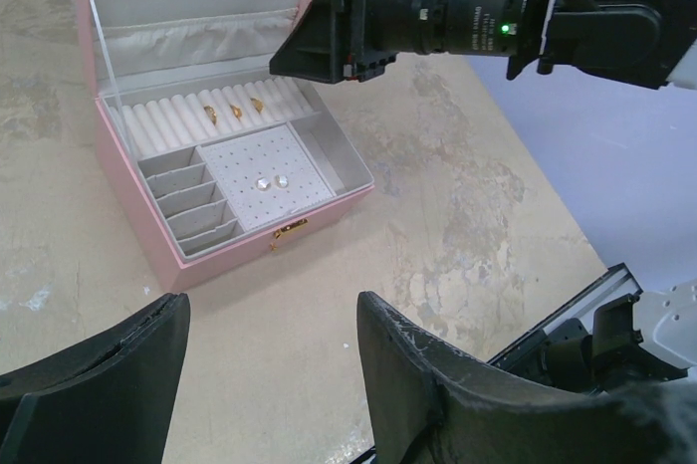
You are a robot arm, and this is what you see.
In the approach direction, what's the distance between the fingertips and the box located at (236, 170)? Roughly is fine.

23 centimetres

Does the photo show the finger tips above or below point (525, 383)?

above

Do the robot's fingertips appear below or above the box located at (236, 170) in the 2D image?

below

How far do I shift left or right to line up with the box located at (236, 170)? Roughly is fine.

left 5 centimetres

